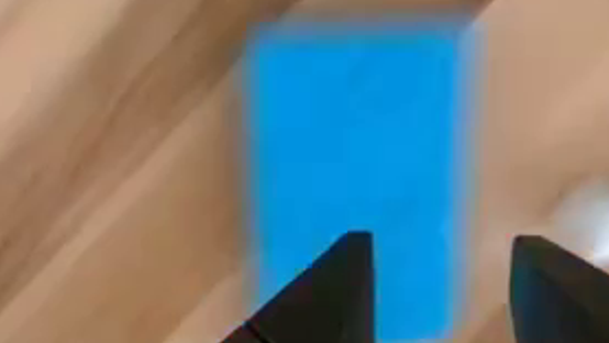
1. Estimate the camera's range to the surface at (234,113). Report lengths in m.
About 0.204 m.
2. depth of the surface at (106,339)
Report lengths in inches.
About 8.7 in.
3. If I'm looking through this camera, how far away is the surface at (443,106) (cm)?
About 20.2 cm.
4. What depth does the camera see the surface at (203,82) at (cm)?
About 19.9 cm.
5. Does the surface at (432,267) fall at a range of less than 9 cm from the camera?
No.
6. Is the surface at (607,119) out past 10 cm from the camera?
Yes.
